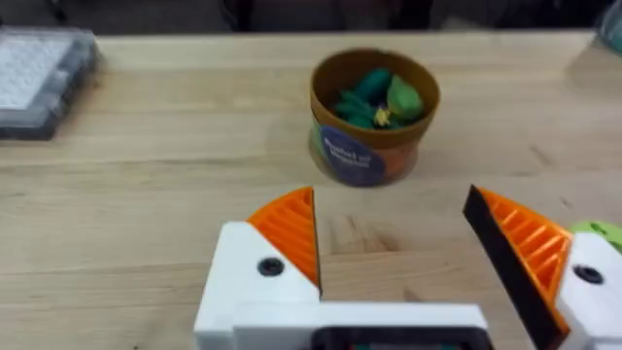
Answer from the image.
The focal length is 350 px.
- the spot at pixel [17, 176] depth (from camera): 14.1 in
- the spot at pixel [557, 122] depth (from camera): 16.2 in
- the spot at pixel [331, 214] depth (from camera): 15.3 in
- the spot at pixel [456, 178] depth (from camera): 15.2 in
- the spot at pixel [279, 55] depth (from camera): 17.6 in
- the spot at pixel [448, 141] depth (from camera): 14.9 in
